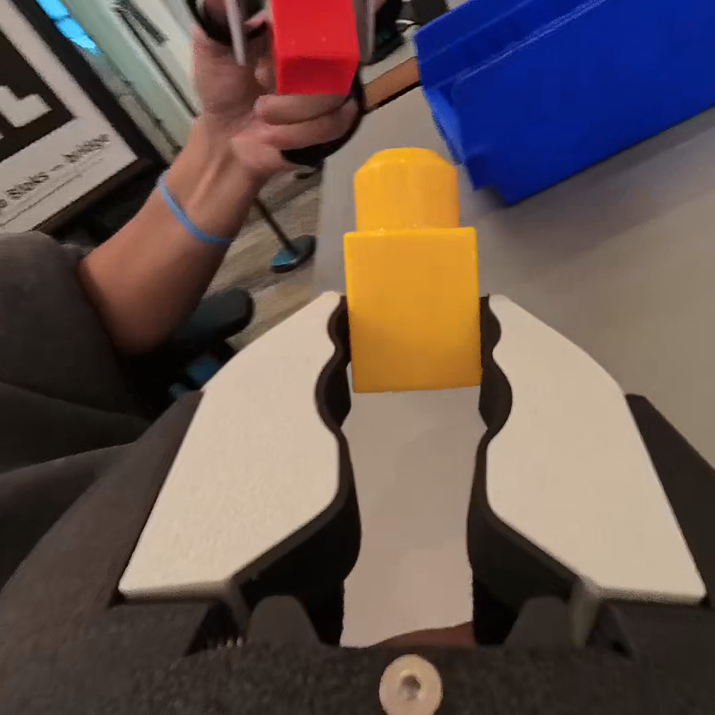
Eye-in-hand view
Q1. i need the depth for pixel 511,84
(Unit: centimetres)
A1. 30 centimetres from the camera.

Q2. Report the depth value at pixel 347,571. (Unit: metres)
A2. Somewhere near 0.08 metres.

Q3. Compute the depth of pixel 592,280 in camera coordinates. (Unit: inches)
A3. It's about 11 inches away.

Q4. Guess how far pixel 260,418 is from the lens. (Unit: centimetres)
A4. Close to 9 centimetres.

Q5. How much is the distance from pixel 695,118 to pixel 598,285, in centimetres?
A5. approx 17 centimetres

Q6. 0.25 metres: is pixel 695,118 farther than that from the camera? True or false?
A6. True

